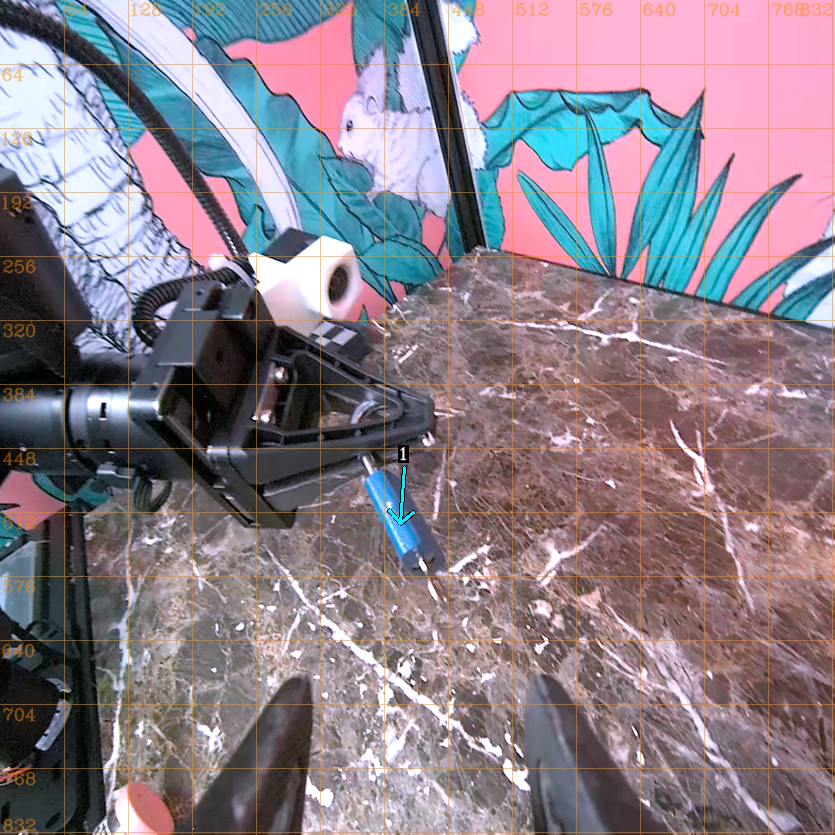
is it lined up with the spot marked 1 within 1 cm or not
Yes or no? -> No
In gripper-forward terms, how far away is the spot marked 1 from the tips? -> It's 8.2 cm.
